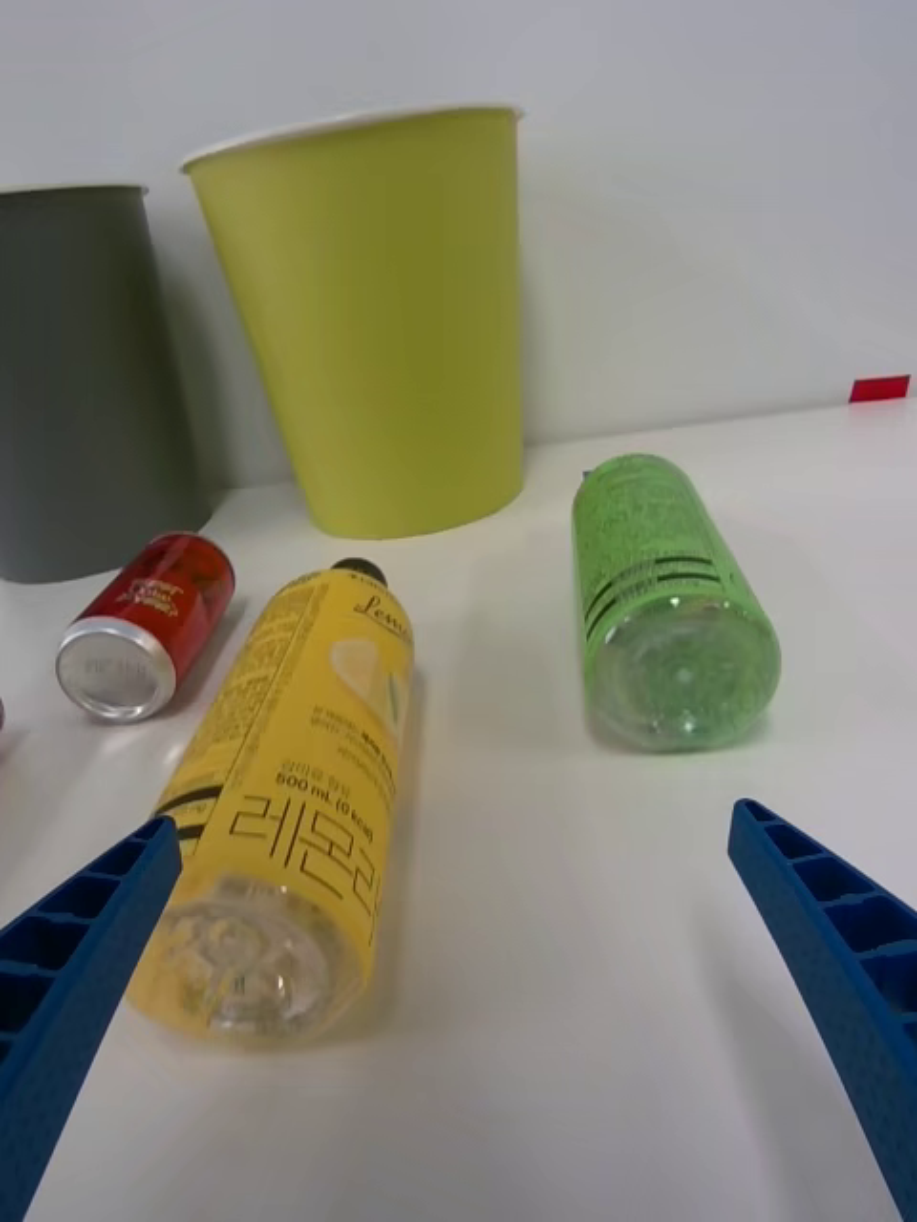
the green plastic bottle at <669, 634> real width: 6 cm
the red can_width: 5 cm
width of the yellow plastic bottle at <285, 812>: 6 cm
distance from camera to the yellow plastic bottle at <285, 812>: 17 cm
distance from the red can at <134, 646> to the green plastic bottle at <669, 634>: 22 cm
